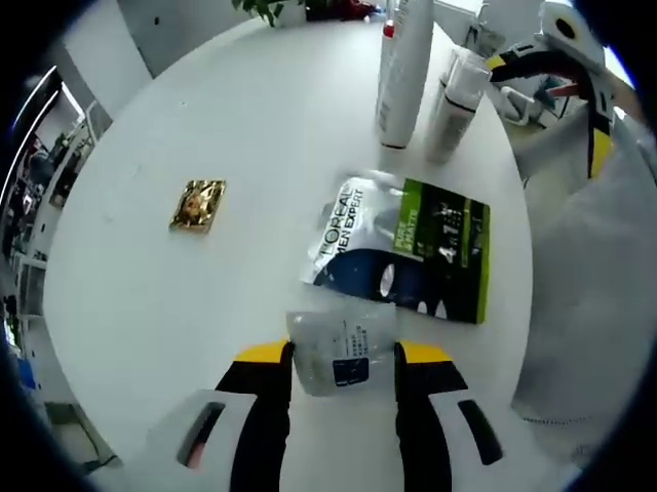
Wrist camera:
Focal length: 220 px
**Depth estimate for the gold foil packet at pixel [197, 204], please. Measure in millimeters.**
about 199 mm

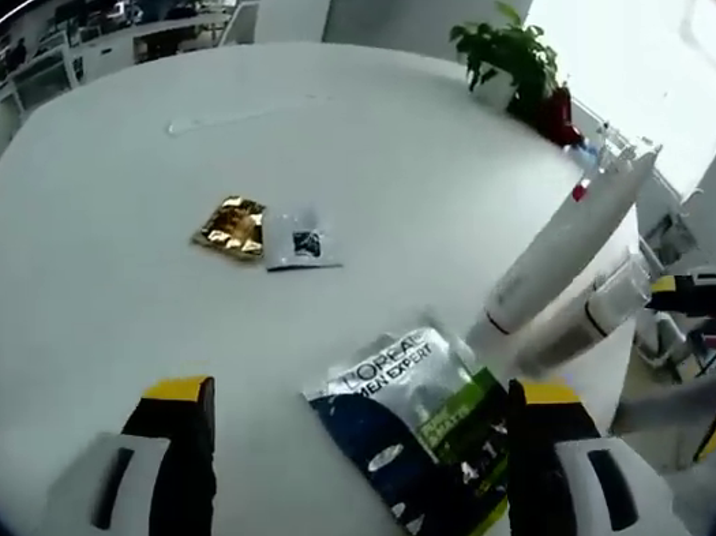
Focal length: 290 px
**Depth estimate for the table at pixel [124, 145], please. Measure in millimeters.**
about 271 mm

